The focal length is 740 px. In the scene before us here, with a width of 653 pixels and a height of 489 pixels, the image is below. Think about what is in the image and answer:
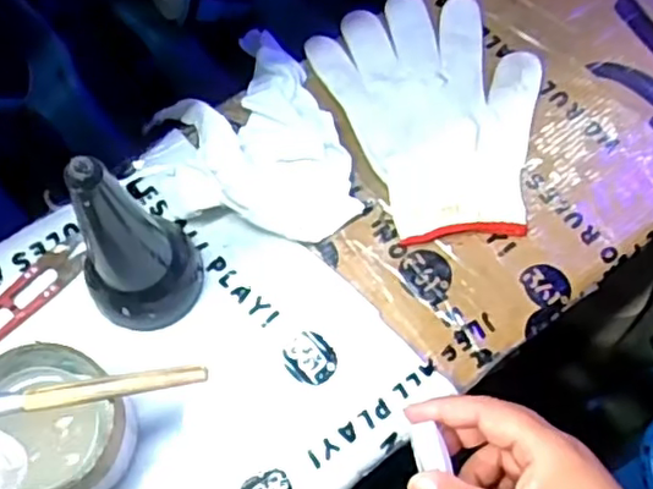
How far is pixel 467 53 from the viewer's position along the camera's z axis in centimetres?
53.6

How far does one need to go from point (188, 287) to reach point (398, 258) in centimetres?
13.4

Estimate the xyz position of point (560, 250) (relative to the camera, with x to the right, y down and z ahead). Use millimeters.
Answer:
(153, 4, 488)

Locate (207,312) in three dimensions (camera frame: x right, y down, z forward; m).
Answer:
(-0.074, 0.042, 0.457)

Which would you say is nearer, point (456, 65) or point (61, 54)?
point (456, 65)

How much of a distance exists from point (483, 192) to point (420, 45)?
12.5 centimetres

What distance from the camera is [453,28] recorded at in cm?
54.5

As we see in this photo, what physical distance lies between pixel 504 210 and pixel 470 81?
0.102m

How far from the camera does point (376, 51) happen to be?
535 mm

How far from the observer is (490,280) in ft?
1.551

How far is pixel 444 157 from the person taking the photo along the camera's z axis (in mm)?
495

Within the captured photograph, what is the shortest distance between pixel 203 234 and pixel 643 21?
36.0 cm

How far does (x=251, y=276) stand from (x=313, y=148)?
96 mm

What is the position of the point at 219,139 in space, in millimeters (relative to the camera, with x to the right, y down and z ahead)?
(-70, -68, 488)

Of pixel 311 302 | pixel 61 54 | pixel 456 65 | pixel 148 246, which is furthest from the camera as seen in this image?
pixel 61 54

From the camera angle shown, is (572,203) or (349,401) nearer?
(349,401)

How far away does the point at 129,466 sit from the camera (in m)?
0.419

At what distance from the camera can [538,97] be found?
0.524 m

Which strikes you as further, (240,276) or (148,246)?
(240,276)

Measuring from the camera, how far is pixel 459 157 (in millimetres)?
495

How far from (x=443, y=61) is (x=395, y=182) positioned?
0.103 m

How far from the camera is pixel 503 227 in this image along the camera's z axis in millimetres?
478

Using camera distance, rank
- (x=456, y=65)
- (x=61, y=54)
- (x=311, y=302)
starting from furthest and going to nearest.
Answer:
1. (x=61, y=54)
2. (x=456, y=65)
3. (x=311, y=302)
